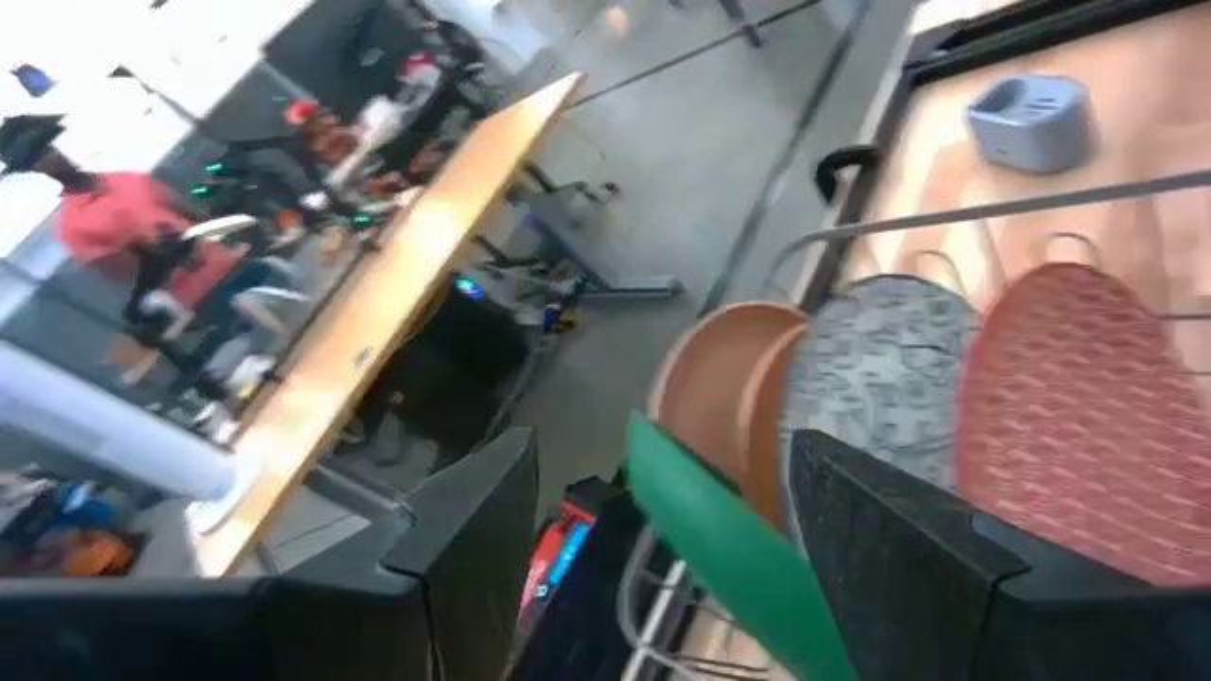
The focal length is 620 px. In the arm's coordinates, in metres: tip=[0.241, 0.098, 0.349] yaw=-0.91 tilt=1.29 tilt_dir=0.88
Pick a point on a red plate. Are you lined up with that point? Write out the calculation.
Red plate: at (1083, 417)
Spot straight below the gripper: below the image
Error right in the image ≈ 0.093 m
Error up in the image ≈ 0.126 m
Image right, in the arm's axes = (cos(yaw), sin(yaw)) = (cos(-0.91), sin(-0.91)) = (0.614, -0.790)
Image up, in the arm's axes = (-sin(yaw), cos(yaw)) = (0.790, 0.614)
Move = error right × image right + error up × image up = 0.093 × (0.614, -0.790) + 0.126 × (0.790, 0.614) = (0.157, 0.004) m
New position = tip + move = (0.241, 0.098) + (0.157, 0.004) = (0.398, 0.102) m
Length of the move = √(0.157² + 0.004²) = 0.157 m
Lined up (within 0.02 m)? 0.157 ≥ 0.02, so no
